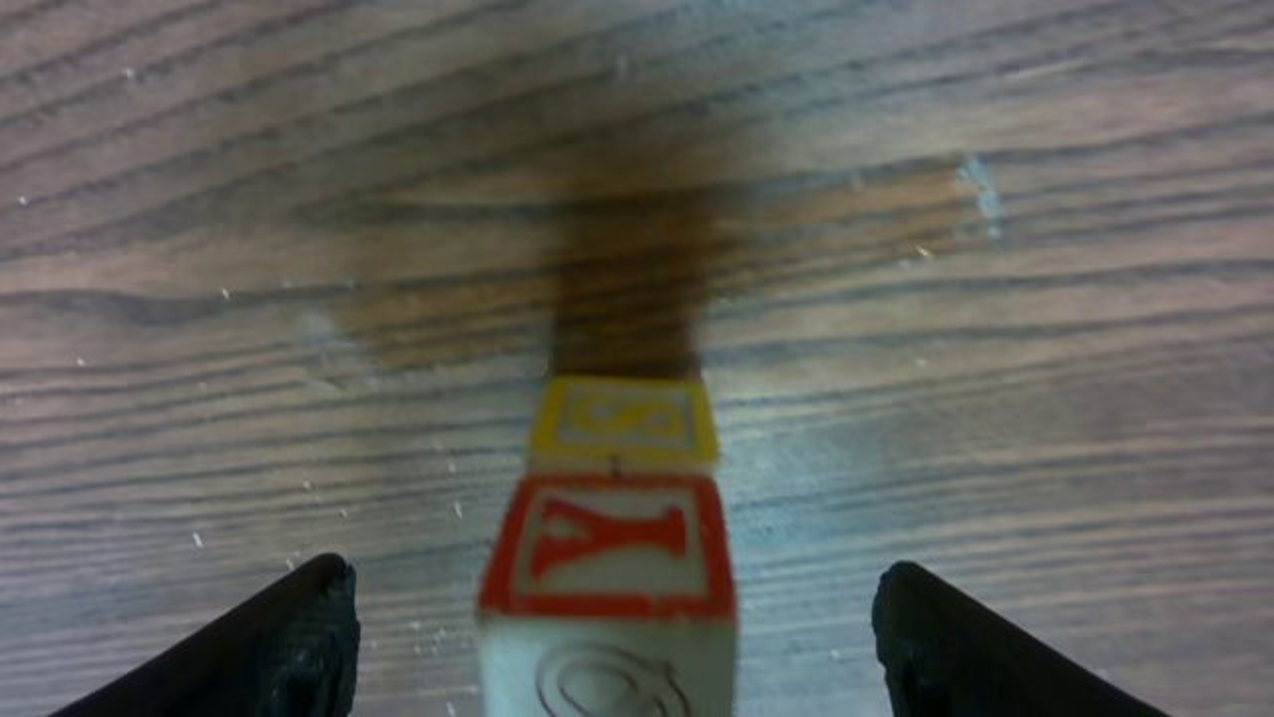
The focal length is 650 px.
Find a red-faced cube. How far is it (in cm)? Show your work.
Pixel: (608, 626)
Edge pixels: (480, 596), (733, 596)
Apparent size = 733 - 480 = 253 px
Real size ≈ 2.9 cm
Distance = focal length * real size / apparent size = 650 * 2.9 / 253 = 7.5 cm
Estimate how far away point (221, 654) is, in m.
0.065
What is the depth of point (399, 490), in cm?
13.5
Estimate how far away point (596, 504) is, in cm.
8.8
